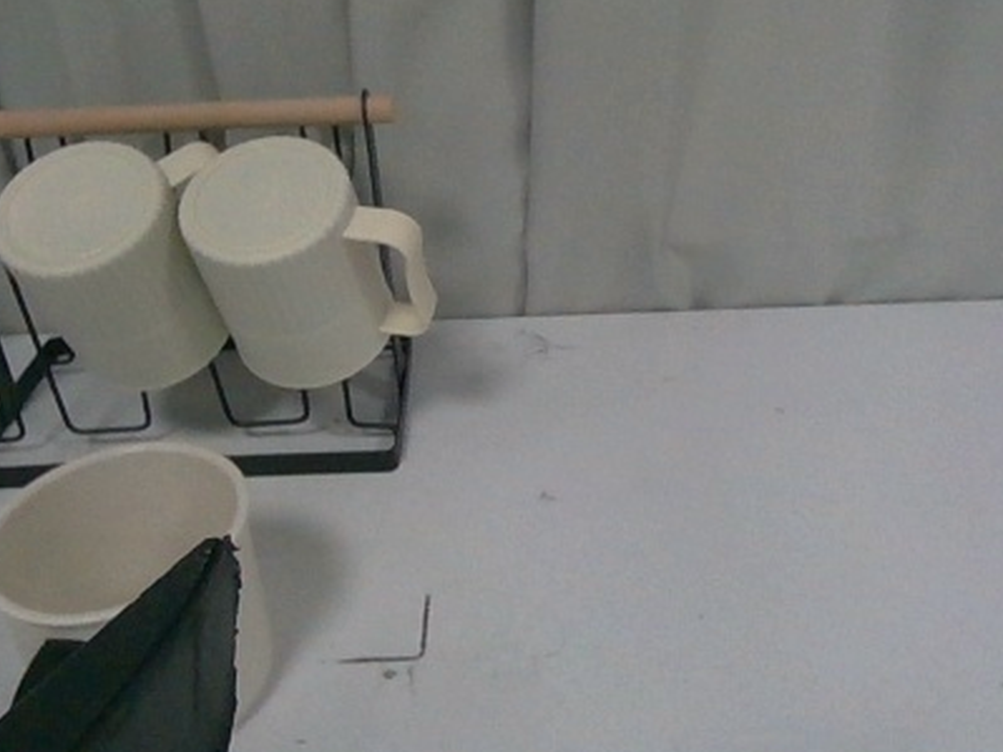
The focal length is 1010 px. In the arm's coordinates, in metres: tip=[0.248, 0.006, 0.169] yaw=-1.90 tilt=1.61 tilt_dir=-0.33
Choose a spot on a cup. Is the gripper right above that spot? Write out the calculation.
Cup: at (109, 547)
Where the gripper would land: below the image
Gap right in the image ≈ -0.184 m
Gap up in the image ≈ 0.236 m
Image right, in the arm's axes = (cos(yaw), sin(yaw)) = (cos(-1.90), sin(-1.90)) = (-0.323, -0.946)
Image up, in the arm's axes = (-sin(yaw), cos(yaw)) = (0.946, -0.323)
Move = gap right × image right + gap up × image up = -0.184 × (-0.323, -0.946) + 0.236 × (0.946, -0.323) = (0.283, 0.098) m
Target = tip + move = (0.248, 0.006) + (0.283, 0.098) = (0.531, 0.104) m
Length of the move = √(0.283² + 0.098²) = 0.299 m
Lined up (within 0.02 m)? 0.299 ≥ 0.02, so no
